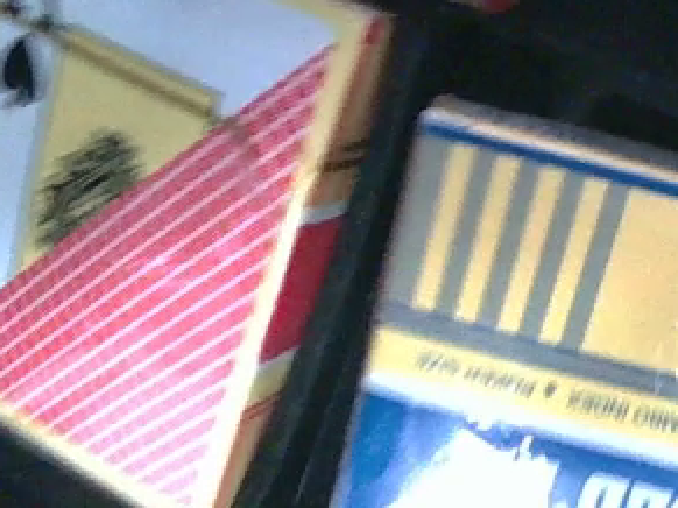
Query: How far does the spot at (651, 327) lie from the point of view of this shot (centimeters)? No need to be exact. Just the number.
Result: 10
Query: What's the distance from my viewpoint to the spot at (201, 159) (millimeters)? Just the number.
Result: 138
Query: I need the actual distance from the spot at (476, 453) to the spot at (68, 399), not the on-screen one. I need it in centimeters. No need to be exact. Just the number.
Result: 8
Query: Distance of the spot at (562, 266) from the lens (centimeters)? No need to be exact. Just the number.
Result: 10
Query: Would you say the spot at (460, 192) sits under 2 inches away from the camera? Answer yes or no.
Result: no
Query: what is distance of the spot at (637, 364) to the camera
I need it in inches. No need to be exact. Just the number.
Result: 4
